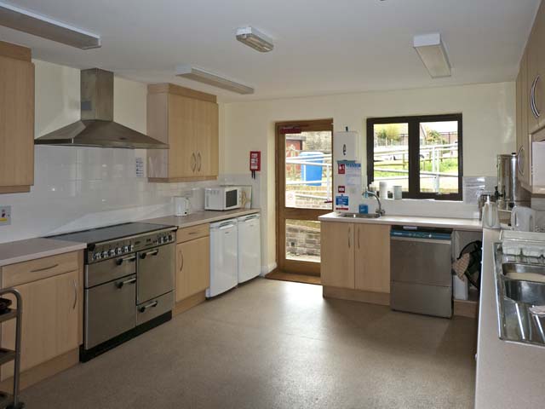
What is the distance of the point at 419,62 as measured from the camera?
377cm

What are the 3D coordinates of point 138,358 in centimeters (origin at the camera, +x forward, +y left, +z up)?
(352, 109, -125)

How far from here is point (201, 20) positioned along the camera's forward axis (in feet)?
8.82

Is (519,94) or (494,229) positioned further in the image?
(494,229)

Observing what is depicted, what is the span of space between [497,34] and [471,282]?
2.39m

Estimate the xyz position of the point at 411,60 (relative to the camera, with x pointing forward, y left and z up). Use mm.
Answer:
(3701, -1195, 1231)

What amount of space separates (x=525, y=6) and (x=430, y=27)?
22.0 inches

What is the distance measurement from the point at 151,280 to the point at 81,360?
0.89 m

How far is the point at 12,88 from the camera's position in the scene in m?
3.08

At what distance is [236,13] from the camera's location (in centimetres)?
257

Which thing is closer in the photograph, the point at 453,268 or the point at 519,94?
the point at 519,94

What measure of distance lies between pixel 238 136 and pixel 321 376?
3.83m

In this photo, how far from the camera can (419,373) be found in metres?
3.22

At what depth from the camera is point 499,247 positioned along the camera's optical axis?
10.6ft

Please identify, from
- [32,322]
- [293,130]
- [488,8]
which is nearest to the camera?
[488,8]

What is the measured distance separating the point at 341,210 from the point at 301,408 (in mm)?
3127

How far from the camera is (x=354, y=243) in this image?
16.0 ft

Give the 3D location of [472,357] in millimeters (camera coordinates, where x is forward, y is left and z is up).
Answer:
(3473, -1607, -1230)

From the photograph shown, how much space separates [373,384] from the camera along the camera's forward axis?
3068 mm

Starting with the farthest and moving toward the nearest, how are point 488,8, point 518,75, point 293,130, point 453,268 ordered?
point 293,130, point 453,268, point 518,75, point 488,8

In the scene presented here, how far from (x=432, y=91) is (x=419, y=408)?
352 cm

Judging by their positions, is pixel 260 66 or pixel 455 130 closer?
pixel 260 66

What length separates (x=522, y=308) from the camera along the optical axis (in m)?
1.83
